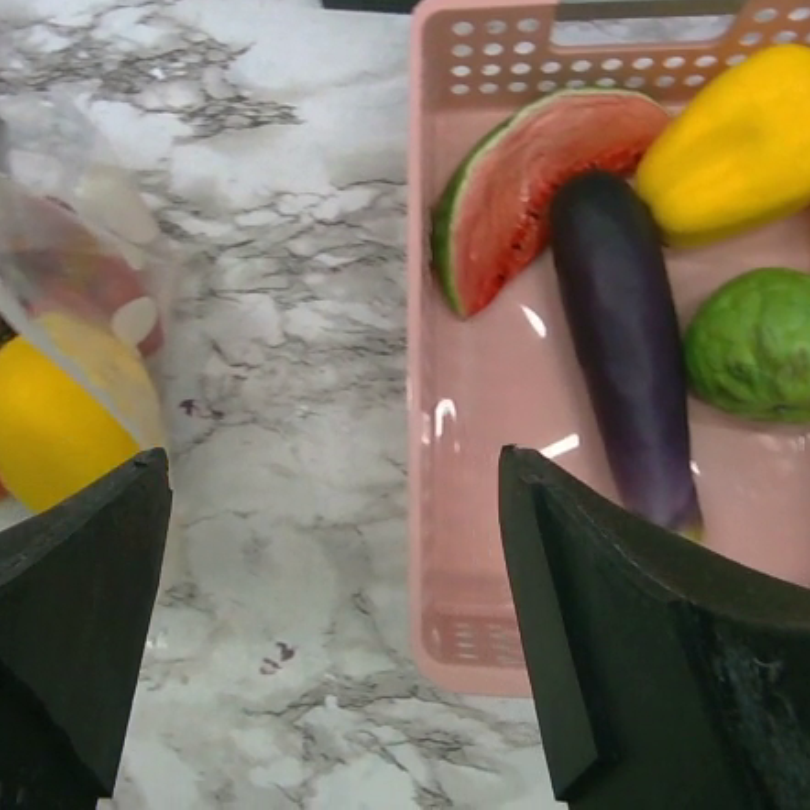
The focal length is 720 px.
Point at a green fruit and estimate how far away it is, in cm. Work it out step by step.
Position in the image: (777, 343)
Opposite edges: (779, 268), (779, 420)
Size in pixels = 420 - 268 = 152 px
Actual size: about 6.6 cm
Distance = focal length * actual size / size in pixels = 720 * 6.6 / 152 = 31.3 cm
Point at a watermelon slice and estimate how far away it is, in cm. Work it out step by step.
Position in the image: (515, 178)
Opposite edges: (435, 269), (627, 91)
Size in pixels = sqrt((627 - 435)^2 + (269 - 91)^2) = 262 px
Actual size: about 12.9 cm
Distance = focal length * actual size / size in pixels = 720 * 12.9 / 262 = 35.5 cm
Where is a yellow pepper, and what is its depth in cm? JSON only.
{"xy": [744, 142], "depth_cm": 31.2}
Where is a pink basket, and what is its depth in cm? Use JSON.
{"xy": [470, 636], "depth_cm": 31.0}
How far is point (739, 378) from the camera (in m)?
0.303
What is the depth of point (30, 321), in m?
0.206
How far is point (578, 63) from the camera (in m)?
0.350
